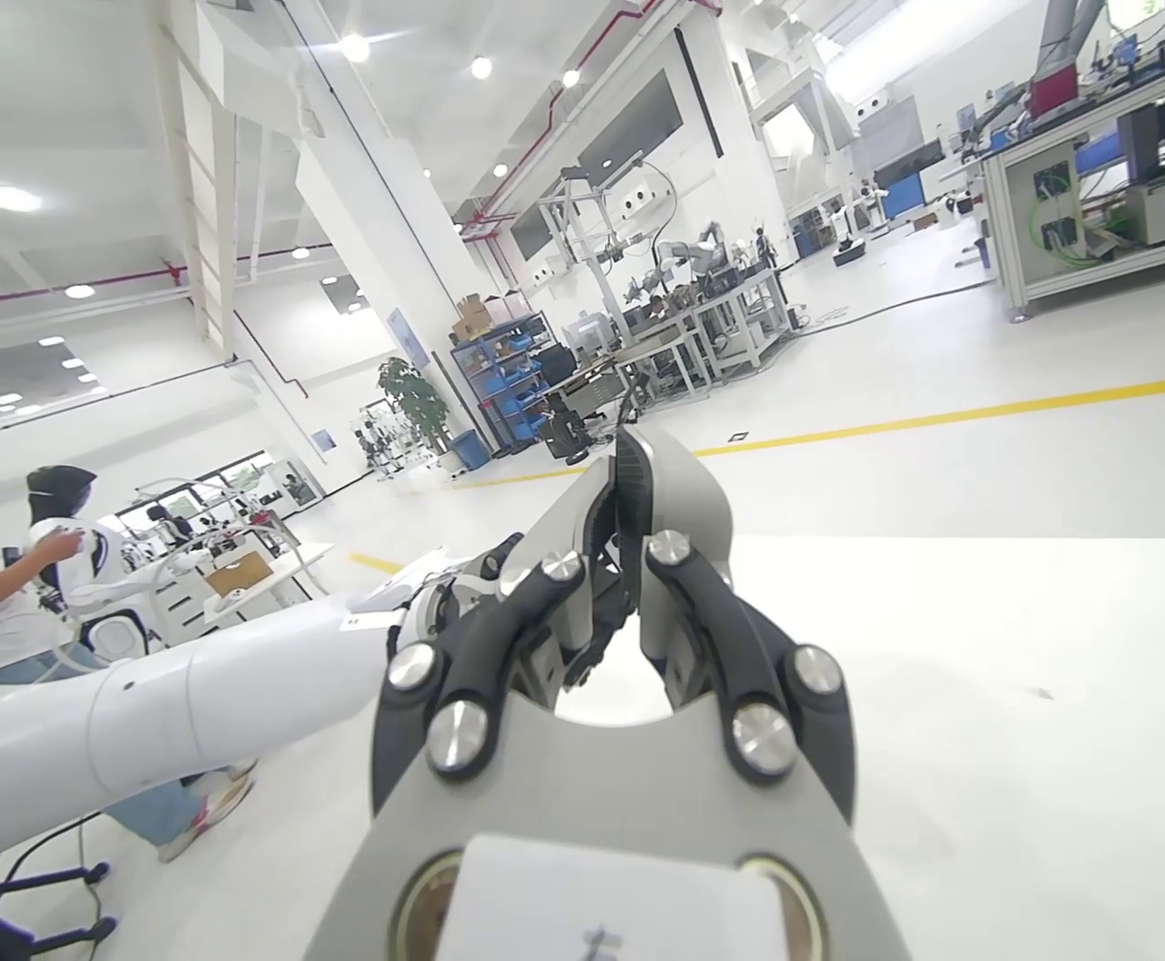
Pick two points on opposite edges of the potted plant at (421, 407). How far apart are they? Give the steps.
Physical size ≈ 117.6 cm
Opposite edges: (386, 361), (447, 442)
Apparent size = √((447 - 386)² + (442 - 361)²) = 101 px
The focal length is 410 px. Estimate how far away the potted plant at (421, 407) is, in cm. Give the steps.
Depth = focal length · physical size / apparent size = 410 · 117.6 / 101 = 477.4 cm
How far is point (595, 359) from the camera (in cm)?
409.4
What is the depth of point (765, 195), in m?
5.545
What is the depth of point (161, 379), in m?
5.616
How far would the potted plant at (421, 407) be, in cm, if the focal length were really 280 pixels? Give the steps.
Depth = focal length · physical size / apparent size = 280 · 117.6 / 101 = 326.0 cm
